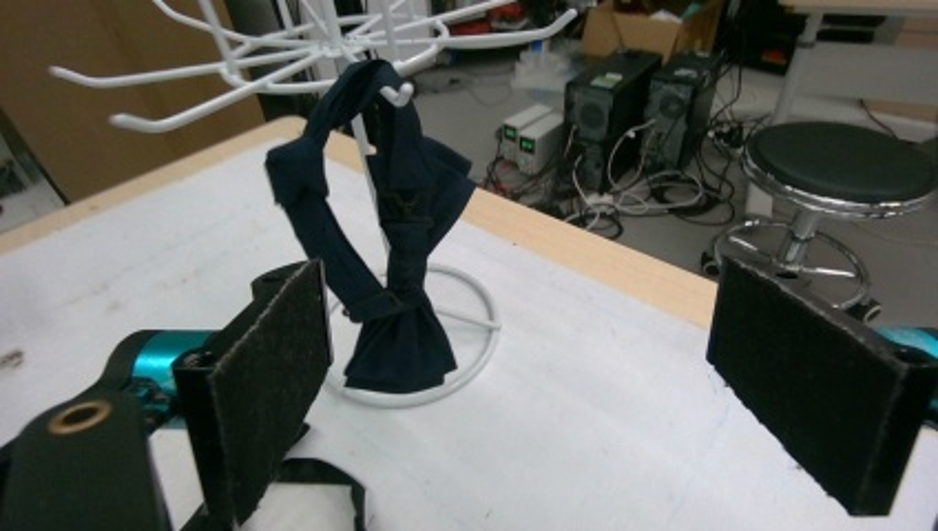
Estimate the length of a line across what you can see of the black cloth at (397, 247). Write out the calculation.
Real span ≈ 12.7 cm
Edges: (336, 85), (445, 373)
Span in pixels = √((445 - 336)² + (373 - 85)²) = 308 px
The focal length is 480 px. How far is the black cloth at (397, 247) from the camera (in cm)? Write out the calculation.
Depth = focal length · real span / span in pixels = 480 · 12.7 / 308 = 19.8 cm
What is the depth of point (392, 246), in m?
0.198
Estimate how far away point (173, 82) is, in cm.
171.4
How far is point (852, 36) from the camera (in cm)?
188.4
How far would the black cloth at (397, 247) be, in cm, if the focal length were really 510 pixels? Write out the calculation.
Depth = focal length · real span / span in pixels = 510 · 12.7 / 308 = 21.0 cm
